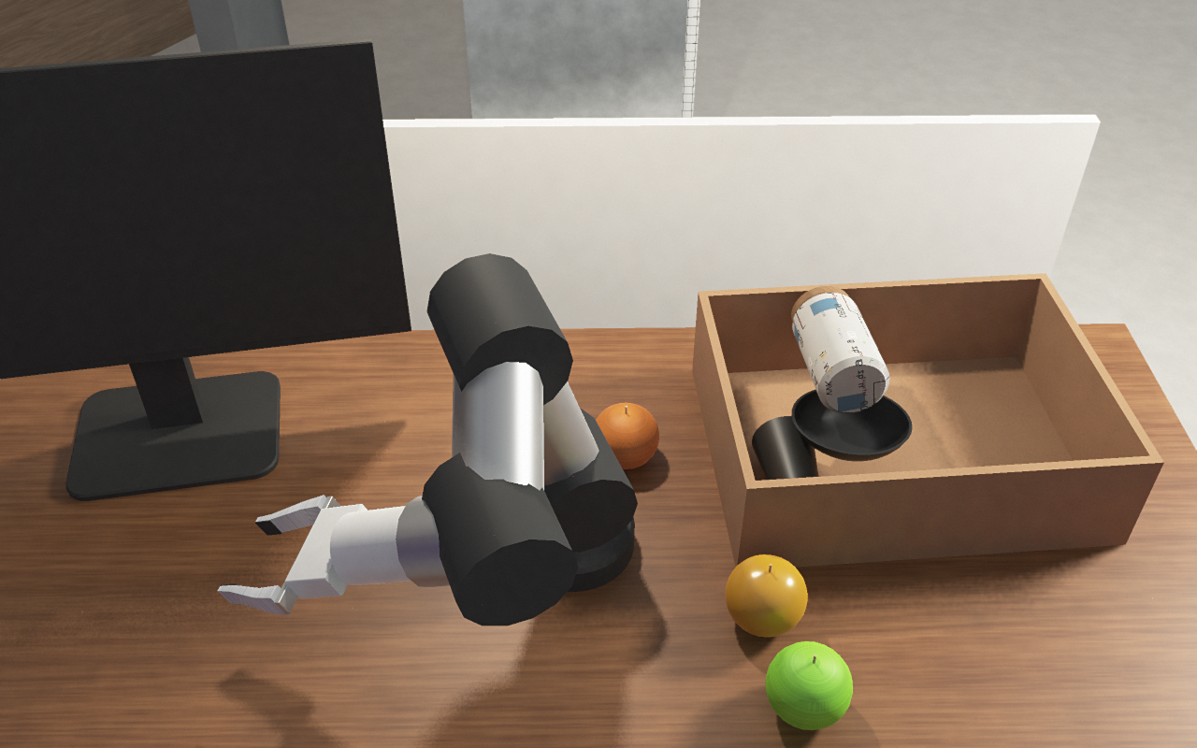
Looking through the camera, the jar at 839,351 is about 117.8 cm away.
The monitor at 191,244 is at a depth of 112.9 cm.
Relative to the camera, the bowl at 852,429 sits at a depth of 122.4 cm.
